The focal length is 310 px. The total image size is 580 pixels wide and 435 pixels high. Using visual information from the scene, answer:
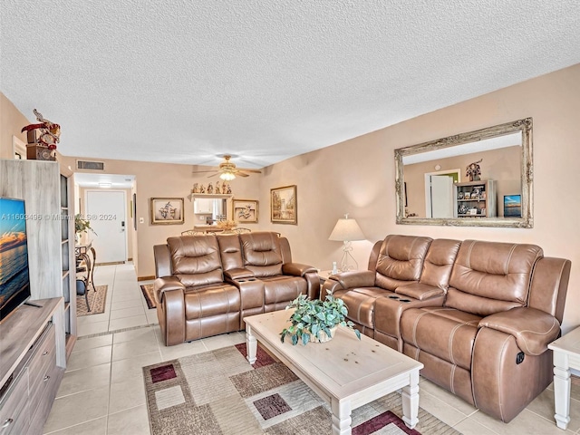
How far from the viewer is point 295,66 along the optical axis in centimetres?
230

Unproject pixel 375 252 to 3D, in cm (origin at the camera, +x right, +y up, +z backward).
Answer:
(101, -41, -366)

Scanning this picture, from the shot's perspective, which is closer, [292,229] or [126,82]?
[126,82]

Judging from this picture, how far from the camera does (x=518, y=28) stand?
6.12 ft

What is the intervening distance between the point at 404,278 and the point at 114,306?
3.96 meters

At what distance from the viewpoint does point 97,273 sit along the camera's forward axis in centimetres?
707

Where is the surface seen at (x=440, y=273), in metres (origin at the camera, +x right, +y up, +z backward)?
(1.41, -0.52, -2.89)

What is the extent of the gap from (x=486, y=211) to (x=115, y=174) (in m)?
6.10

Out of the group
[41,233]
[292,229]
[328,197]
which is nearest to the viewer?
[41,233]

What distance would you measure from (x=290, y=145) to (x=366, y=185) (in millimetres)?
1412

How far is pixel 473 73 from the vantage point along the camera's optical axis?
2.46 m

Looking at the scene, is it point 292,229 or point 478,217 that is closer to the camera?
point 478,217

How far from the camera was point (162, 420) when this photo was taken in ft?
6.50

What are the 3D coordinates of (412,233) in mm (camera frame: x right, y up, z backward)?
(1447, -187, -3652)

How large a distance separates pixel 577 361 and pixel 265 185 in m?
5.92

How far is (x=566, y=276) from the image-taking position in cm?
221

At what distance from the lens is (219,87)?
267cm

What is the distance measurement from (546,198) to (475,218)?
1.94ft

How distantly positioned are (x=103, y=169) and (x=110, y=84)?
151 inches

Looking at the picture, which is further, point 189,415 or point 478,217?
point 478,217

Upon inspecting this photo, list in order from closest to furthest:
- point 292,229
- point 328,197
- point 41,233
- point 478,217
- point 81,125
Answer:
point 41,233
point 478,217
point 81,125
point 328,197
point 292,229

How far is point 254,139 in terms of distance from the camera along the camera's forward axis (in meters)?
4.47

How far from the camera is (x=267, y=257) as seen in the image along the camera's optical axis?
13.8 ft
